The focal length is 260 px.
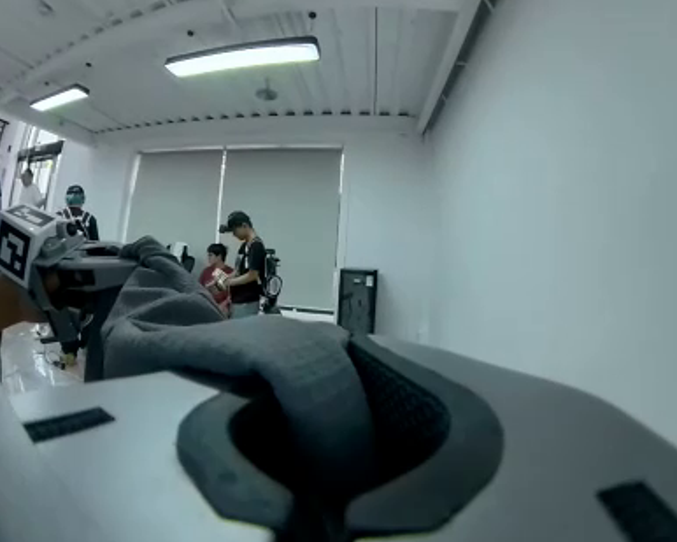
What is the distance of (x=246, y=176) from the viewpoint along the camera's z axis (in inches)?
131.00

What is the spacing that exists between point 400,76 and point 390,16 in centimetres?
77.0

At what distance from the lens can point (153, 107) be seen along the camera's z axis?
104.69 inches

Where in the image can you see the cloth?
[255, 370]

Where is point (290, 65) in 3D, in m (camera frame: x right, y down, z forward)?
(-0.479, -1.852, 1.939)

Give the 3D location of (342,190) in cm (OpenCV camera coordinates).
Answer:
(4.9, -96.8, 308.2)

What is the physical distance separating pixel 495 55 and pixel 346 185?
220.0cm

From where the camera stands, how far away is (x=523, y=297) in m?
1.080

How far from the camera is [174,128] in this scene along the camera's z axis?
3.273 m

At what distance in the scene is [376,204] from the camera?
9.938 ft

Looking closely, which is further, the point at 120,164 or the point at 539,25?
the point at 120,164

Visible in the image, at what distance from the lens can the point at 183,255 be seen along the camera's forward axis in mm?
3284

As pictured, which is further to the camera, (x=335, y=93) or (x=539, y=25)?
(x=335, y=93)

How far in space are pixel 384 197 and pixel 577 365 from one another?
261.6 cm

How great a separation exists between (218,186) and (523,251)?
3577 mm

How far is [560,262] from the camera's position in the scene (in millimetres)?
805

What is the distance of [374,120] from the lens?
2.907m

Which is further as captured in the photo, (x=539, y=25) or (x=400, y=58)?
(x=400, y=58)
